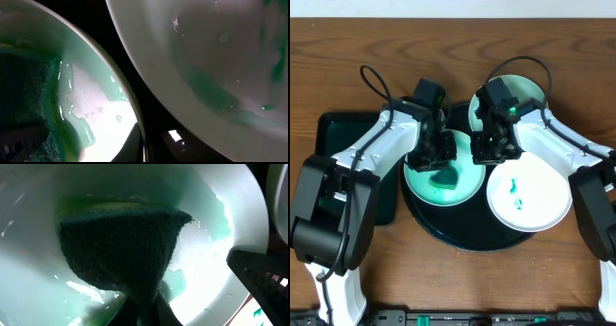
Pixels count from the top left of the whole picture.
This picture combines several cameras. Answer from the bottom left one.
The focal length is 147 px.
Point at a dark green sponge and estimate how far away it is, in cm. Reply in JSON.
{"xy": [121, 249], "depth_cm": 7.9}
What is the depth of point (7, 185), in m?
0.063
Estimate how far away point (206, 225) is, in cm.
10.3
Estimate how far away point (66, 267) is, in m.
0.090
